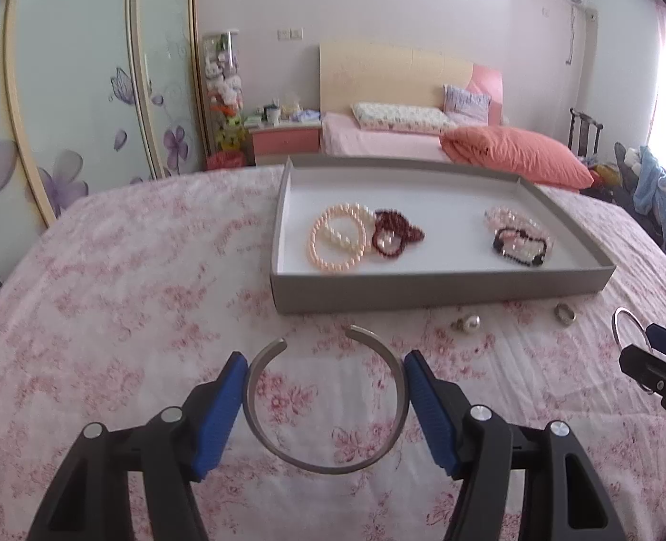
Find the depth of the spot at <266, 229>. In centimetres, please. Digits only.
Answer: 26.6
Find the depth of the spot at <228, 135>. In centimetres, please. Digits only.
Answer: 178.7
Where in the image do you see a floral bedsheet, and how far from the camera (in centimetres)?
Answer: <114, 307>, 18.6 centimetres
